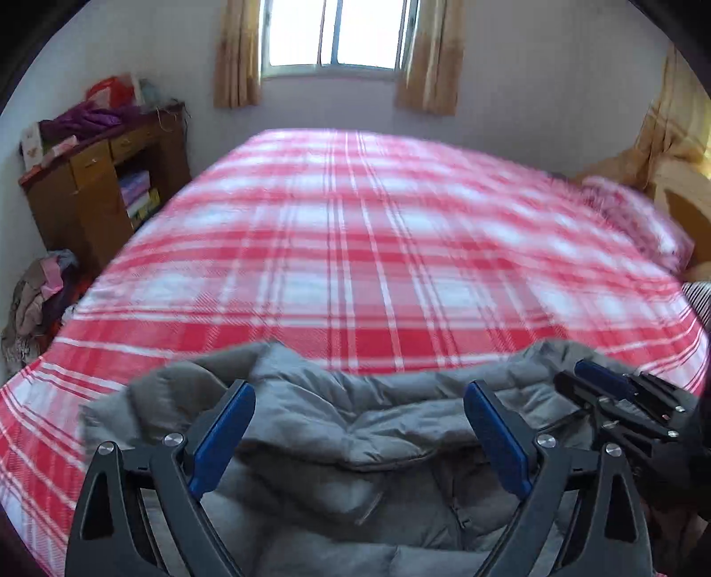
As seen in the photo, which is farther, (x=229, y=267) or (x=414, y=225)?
(x=414, y=225)

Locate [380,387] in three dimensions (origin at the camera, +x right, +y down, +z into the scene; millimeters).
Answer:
(17, 62, 198)

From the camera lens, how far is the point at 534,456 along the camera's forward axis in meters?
0.060

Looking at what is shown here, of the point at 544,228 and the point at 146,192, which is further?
the point at 146,192

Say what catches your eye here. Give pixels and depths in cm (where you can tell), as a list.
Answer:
- grey padded jacket (355, 426): 17.6 cm
- red plaid bed (355, 248): 35.5 cm
- wooden desk (102, 190)

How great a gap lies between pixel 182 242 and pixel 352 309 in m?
0.279

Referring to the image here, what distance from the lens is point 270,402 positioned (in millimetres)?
164

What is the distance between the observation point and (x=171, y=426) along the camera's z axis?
0.508 feet

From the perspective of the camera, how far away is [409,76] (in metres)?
1.303

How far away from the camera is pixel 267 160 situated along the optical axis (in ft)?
2.048

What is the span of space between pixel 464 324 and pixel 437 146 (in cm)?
102.1

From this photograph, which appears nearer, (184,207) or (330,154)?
(184,207)

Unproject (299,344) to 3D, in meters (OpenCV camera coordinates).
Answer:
(-0.053, 0.035, 0.242)

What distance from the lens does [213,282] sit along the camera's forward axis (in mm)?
285

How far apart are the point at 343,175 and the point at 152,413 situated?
0.556 m

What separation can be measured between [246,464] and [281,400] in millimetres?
52

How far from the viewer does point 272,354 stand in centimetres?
19.9

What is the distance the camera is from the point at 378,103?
1.503 metres
